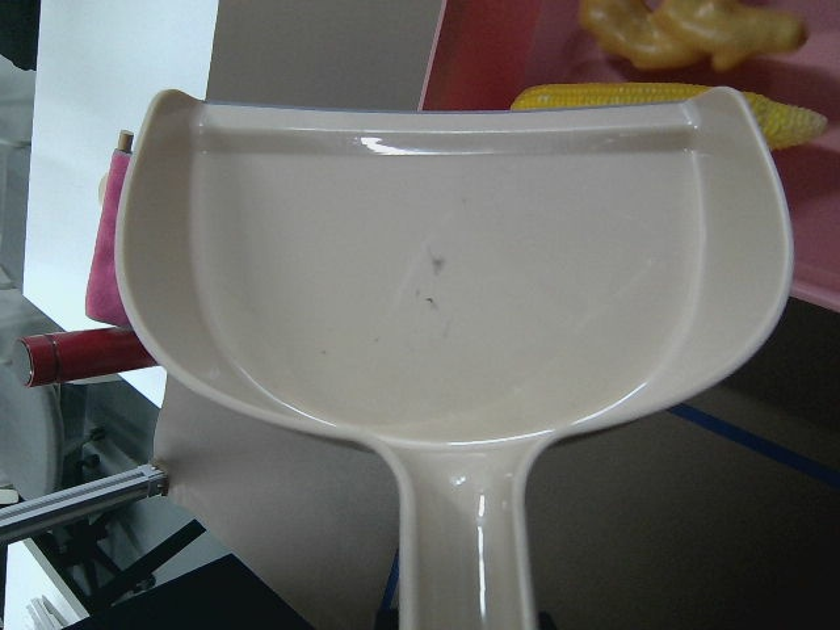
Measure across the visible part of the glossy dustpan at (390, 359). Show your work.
True size ~ 17.6 cm
Edges: (158, 360), (747, 359)
Apparent size = sqrt((747 - 158)**2 + (360 - 359)**2) = 589 px
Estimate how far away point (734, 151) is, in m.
0.23
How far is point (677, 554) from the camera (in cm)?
42.3
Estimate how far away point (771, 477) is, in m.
0.38
